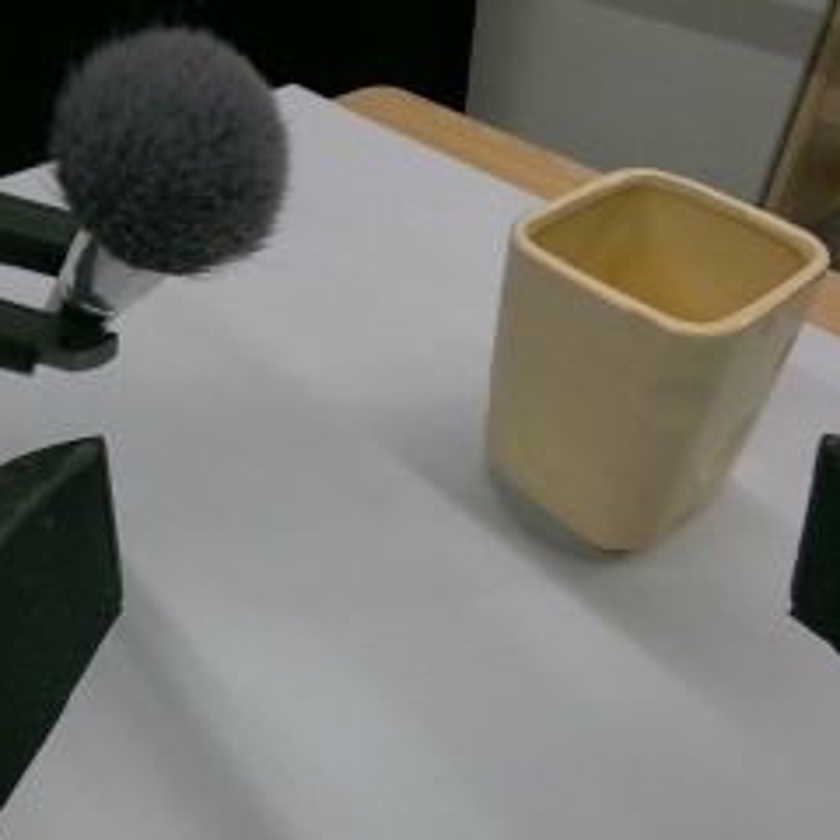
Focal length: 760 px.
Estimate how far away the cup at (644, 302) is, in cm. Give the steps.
Physical span ≈ 12.8 cm
Opposite edges: (547, 511), (698, 188)
Span in pixels = √((698 - 547)² + (511 - 188)²) = 357 px
Distance from the camera = focal length · physical span / span in pixels = 760 · 12.8 / 357 = 27.2 cm
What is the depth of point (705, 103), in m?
1.41
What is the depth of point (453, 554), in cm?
28.8
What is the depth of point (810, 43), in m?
1.24
